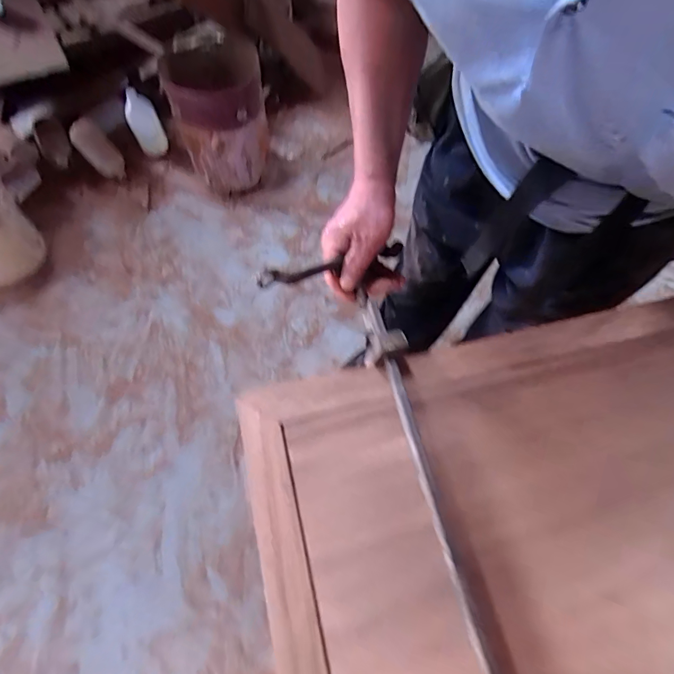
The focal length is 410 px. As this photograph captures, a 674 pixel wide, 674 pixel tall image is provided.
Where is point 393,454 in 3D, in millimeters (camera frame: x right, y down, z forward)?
(50, 104, 365)

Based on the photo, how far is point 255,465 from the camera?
354 millimetres

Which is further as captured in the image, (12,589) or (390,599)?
(12,589)

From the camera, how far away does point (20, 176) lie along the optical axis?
1327mm

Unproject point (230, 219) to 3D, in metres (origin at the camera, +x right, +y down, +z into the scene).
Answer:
(-0.353, -0.388, 1.369)

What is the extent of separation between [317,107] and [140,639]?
67.41 inches

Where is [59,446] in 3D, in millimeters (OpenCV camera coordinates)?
(-714, 280, 1059)

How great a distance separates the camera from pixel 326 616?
30.9 centimetres

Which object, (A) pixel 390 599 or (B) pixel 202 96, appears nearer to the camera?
(A) pixel 390 599

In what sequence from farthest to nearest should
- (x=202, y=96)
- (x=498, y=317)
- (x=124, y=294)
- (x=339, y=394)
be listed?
(x=124, y=294), (x=202, y=96), (x=498, y=317), (x=339, y=394)

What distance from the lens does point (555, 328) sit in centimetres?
41.3

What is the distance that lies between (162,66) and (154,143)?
31.9 centimetres

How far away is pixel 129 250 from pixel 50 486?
718 mm

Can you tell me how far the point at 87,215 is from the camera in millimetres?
1372

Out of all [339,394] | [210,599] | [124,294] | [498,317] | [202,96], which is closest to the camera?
[339,394]

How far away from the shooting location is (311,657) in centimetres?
29.8

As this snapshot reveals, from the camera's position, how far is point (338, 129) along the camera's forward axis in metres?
1.547

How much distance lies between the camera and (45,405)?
1090mm

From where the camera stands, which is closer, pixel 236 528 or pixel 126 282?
pixel 236 528

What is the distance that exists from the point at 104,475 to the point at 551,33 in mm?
1202

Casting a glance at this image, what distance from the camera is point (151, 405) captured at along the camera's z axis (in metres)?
1.124

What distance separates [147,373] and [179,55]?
0.879 metres

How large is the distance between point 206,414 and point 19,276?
71.2cm
